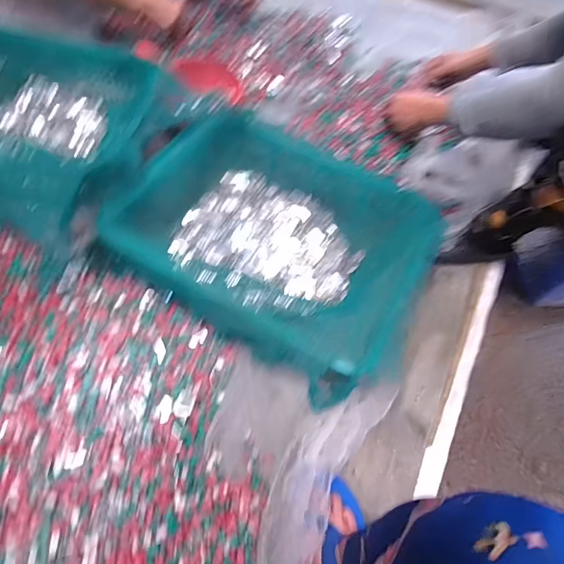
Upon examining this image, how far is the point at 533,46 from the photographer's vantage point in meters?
0.757

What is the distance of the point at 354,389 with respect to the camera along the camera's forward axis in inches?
21.44

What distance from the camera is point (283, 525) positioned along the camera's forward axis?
1.604ft

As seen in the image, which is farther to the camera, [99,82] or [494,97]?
[99,82]

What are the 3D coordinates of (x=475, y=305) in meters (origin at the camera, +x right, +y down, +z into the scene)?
(0.367, 0.045, 0.764)

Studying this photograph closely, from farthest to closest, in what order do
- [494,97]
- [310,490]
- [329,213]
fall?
[329,213]
[494,97]
[310,490]

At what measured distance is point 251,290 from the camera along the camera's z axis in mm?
680

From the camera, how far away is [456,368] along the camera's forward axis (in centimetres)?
68.9

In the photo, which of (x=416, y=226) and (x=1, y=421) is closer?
(x=1, y=421)

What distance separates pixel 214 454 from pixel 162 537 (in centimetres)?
12.2

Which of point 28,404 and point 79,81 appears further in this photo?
point 79,81

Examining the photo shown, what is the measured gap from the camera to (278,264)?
0.710m

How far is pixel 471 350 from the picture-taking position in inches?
27.97

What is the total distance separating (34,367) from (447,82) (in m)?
0.967

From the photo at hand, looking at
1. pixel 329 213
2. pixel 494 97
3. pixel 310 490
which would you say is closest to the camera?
pixel 310 490

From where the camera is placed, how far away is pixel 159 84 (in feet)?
2.540

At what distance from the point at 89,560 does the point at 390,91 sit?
108.9 centimetres

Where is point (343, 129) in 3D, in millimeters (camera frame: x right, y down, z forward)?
(133, -335, 878)

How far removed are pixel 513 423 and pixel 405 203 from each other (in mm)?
507

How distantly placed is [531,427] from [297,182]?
0.684 metres

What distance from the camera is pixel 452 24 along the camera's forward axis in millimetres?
1143

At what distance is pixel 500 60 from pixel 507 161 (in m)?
0.195

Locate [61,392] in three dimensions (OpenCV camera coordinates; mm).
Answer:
(-299, 150, 521)
